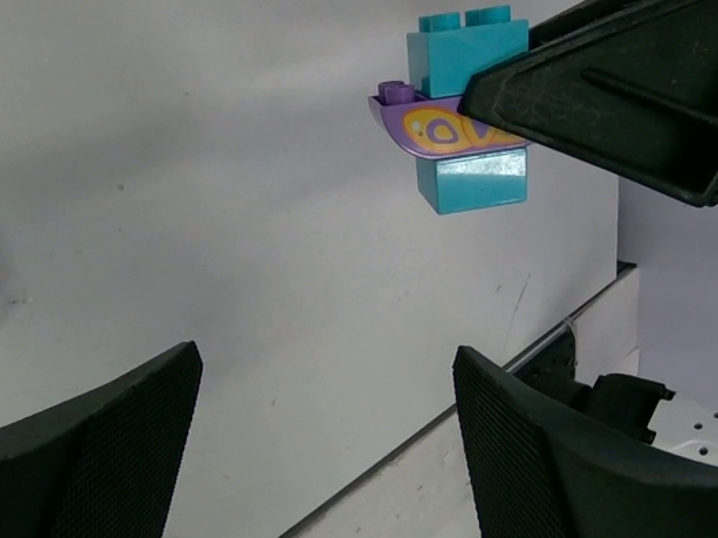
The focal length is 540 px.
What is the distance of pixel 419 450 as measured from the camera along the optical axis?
0.492m

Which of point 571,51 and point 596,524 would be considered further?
point 571,51

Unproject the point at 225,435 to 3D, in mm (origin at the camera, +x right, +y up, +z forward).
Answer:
(-89, -112, 354)

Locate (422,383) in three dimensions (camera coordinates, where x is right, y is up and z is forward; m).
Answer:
(0.057, -0.104, 0.487)

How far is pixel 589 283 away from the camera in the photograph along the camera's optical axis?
2.240 feet

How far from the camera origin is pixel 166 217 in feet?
1.000

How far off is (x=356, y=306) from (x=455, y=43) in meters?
0.272

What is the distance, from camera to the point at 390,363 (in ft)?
1.487

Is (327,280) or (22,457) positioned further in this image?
(327,280)

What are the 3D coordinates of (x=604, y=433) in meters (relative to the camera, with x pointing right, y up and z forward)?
(0.040, -0.027, 0.087)

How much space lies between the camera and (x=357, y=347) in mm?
424

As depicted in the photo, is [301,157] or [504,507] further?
[301,157]

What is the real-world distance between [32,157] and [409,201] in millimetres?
269

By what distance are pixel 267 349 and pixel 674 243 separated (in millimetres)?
595

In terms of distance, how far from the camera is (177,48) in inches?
11.60

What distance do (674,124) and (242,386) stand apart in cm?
28.6

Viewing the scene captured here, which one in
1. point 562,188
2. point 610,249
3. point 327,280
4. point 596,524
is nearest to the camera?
point 596,524

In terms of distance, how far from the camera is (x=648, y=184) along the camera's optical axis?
0.554 ft

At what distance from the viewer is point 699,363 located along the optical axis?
0.749 meters

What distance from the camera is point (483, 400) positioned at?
117 millimetres

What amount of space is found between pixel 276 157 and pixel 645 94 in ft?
0.762

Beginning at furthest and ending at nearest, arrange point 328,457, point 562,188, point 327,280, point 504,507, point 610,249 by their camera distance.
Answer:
point 610,249, point 562,188, point 328,457, point 327,280, point 504,507

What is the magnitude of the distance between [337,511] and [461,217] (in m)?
0.274
